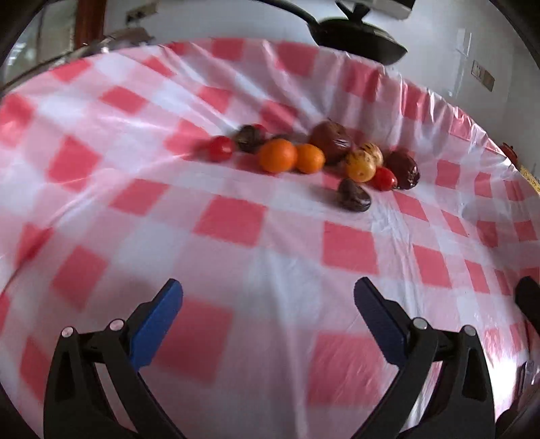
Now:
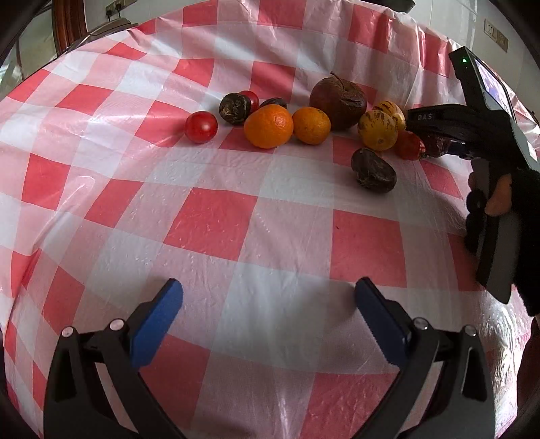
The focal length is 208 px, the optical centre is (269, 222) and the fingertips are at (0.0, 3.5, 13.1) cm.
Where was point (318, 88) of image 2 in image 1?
[316, 129]
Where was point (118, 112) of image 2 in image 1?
[150, 120]
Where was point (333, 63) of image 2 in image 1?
[330, 108]
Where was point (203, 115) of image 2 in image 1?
[224, 139]
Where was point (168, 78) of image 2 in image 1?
[193, 100]
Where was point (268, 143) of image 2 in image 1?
[275, 169]
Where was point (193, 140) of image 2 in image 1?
[213, 158]
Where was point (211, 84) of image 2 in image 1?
[228, 113]
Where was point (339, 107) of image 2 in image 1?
[331, 146]
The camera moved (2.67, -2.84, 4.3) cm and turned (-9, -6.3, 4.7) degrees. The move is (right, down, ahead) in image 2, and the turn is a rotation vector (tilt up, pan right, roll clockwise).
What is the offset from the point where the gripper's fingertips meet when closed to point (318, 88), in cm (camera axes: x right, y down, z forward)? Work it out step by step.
Match in image 1: (316, 129)
Lens distortion: too large to triangulate
Estimated depth ≈ 18.7 cm
Right of the camera ≈ 5.4 cm
Down from the camera ≈ -14.5 cm
Offset = (right, down, depth) - fingertips = (5.4, -14.5, 18.7) - (0.0, 3.5, 13.1) = (5.4, -18.0, 5.6) cm
Between the fingers? no
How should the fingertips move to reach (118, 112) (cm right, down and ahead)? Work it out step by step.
Match in image 1: (150, 120)
Lens distortion: too large to triangulate
Estimated depth ≈ 15.5 cm
Right of the camera ≈ -16.0 cm
Down from the camera ≈ -11.7 cm
Offset = (right, down, depth) - fingertips = (-16.0, -11.7, 15.5) - (0.0, 3.5, 13.1) = (-16.0, -15.2, 2.4) cm
Between the fingers? no
